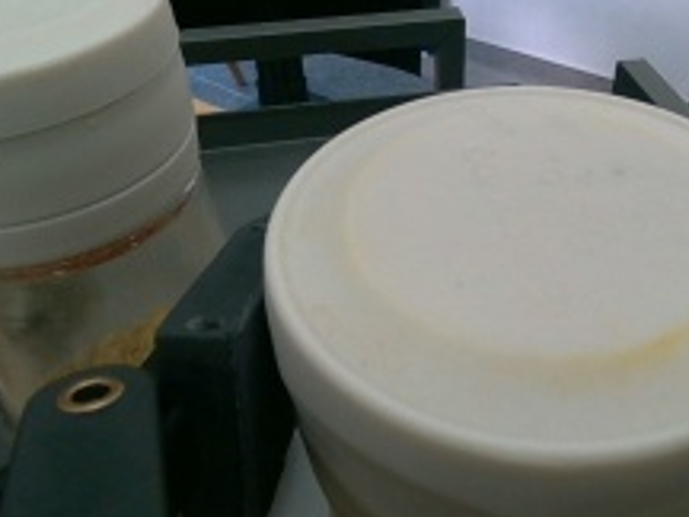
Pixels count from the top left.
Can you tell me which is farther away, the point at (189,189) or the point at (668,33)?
point at (668,33)

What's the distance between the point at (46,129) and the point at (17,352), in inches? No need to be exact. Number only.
2

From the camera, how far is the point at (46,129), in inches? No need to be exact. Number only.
4

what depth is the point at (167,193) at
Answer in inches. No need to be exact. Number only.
5

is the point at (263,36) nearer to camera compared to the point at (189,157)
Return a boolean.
false

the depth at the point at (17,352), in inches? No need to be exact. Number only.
5

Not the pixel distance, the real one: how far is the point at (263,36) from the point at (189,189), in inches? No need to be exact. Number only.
7

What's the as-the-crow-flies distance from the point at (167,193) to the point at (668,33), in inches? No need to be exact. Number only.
71

